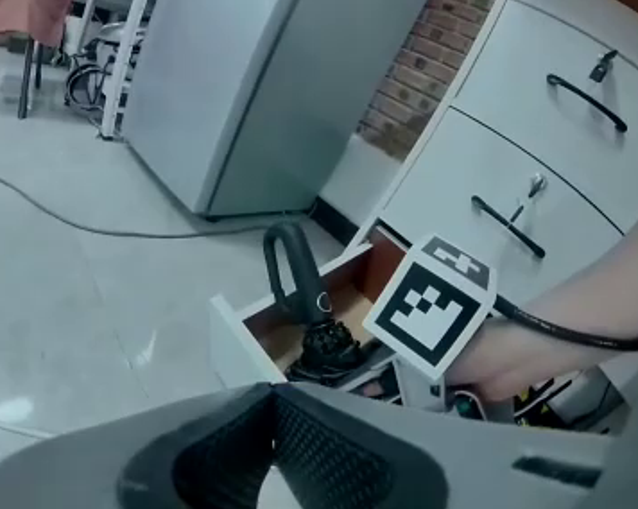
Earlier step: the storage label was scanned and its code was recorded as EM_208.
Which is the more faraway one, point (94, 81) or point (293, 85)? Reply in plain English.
point (94, 81)
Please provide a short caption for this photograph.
A person's arm reaches towards an open drawer in a white cabinet on a tiled floor.
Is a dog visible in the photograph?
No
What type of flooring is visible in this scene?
Glossy, light-coloured tiles
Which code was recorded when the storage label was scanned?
The code recorded from the storage label was EM_208.
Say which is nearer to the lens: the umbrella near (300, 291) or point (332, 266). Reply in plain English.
The umbrella near (300, 291) is closest.
